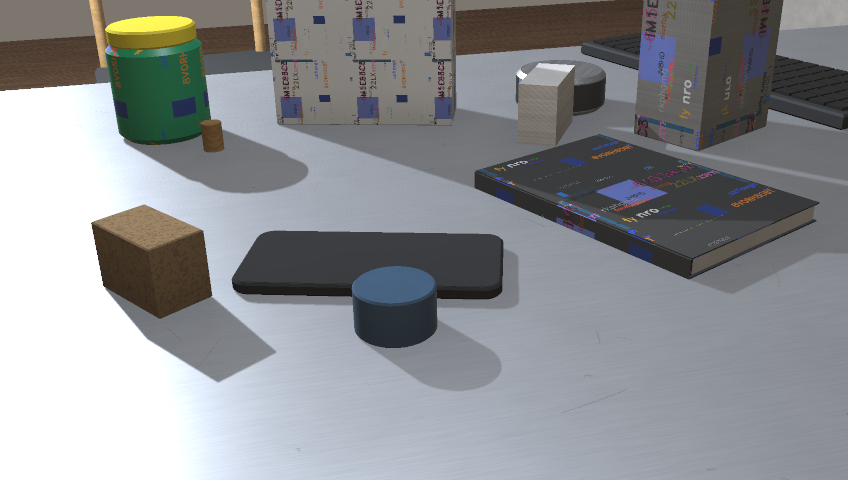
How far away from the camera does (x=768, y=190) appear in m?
0.619

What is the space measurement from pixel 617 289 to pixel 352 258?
160 mm

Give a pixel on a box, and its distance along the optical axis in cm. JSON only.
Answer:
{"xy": [152, 260], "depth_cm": 48.8}

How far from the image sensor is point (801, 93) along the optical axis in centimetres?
82.6

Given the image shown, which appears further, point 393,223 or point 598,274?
point 393,223

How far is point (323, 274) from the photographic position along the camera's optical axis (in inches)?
20.89

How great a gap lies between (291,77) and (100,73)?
147.9 centimetres

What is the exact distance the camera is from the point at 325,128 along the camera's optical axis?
82.0 cm

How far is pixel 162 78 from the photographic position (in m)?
0.760

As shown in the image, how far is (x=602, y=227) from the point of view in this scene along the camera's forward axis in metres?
0.577

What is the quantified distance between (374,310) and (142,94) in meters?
0.403

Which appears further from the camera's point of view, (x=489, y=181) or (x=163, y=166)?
(x=163, y=166)

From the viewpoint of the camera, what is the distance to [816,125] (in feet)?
2.602

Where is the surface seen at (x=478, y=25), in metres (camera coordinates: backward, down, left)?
(-4.841, -1.156, -0.294)

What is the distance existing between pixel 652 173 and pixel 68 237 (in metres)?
0.413

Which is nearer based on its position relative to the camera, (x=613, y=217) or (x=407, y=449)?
(x=407, y=449)

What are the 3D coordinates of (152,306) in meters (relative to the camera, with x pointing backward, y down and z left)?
(-0.503, 0.037, 0.152)

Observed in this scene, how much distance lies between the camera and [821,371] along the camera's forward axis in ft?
1.441
